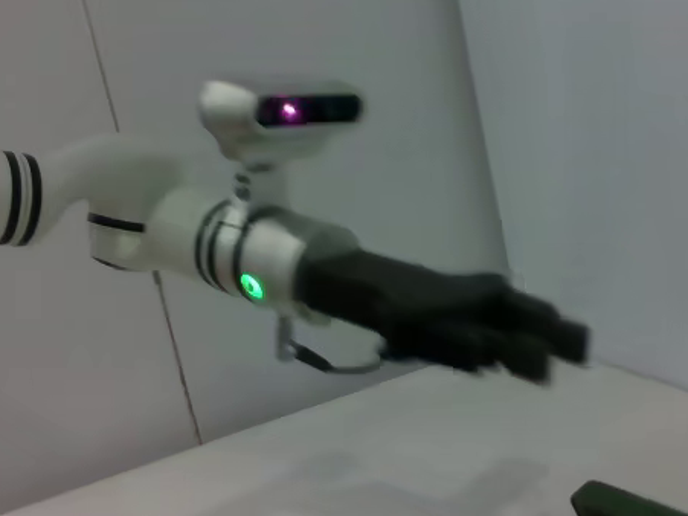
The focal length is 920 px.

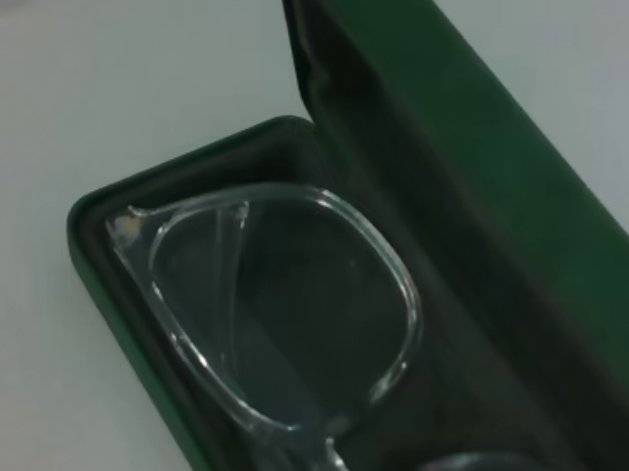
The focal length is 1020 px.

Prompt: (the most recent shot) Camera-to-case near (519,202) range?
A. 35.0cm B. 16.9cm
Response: B

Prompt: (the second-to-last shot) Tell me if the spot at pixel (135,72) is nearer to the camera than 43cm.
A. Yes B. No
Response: B

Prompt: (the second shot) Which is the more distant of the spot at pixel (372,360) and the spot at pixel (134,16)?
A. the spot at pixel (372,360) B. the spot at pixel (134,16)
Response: B

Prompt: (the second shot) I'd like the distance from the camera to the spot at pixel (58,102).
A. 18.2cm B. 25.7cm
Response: B

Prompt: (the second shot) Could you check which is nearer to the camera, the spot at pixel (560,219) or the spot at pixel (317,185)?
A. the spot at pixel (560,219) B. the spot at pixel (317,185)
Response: A

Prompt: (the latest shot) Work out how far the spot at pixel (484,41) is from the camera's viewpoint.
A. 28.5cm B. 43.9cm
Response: A

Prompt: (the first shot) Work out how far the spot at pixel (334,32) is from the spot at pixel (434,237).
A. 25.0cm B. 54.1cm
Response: A

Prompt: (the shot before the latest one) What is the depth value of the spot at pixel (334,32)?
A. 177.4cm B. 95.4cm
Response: B

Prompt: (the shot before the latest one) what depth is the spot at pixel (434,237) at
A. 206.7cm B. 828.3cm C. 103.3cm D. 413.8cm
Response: C

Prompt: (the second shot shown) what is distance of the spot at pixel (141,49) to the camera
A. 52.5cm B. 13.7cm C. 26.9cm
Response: C

